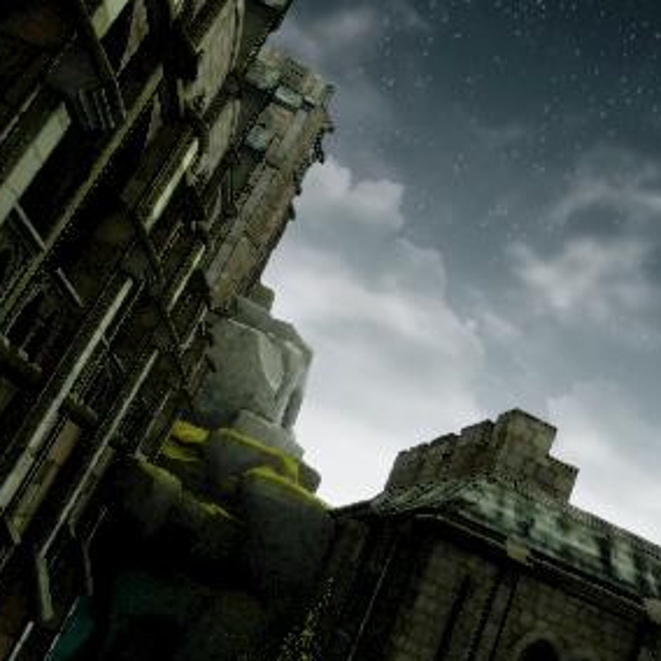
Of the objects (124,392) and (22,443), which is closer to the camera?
(22,443)

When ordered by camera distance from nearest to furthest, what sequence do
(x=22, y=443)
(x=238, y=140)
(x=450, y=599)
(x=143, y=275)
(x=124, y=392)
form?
1. (x=22, y=443)
2. (x=143, y=275)
3. (x=450, y=599)
4. (x=124, y=392)
5. (x=238, y=140)

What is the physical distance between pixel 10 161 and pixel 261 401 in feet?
105

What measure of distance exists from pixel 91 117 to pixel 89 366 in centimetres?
859

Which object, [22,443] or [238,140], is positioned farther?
[238,140]

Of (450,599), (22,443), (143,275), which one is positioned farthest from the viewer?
(450,599)

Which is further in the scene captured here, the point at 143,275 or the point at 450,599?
the point at 450,599

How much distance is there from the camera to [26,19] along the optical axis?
7.93 meters

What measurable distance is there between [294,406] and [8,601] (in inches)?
1184

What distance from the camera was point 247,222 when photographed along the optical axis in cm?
4254

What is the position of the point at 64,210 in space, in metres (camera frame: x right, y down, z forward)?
(-3.62, -1.68, 10.74)

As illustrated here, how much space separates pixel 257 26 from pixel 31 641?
22.0m

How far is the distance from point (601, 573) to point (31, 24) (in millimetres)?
16630

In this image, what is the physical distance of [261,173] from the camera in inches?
1708

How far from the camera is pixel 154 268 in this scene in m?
13.6

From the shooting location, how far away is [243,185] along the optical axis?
40679mm

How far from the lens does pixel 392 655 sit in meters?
16.8

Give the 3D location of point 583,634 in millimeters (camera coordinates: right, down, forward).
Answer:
(5978, 7111, 17207)

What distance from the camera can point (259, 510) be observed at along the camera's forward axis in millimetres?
30357

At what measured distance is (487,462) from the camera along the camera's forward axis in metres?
20.2

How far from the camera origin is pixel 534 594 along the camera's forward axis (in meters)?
17.3

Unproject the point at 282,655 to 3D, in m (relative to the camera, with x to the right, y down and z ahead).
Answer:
(-1.44, 10.82, 25.75)

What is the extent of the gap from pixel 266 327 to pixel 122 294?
28525 mm
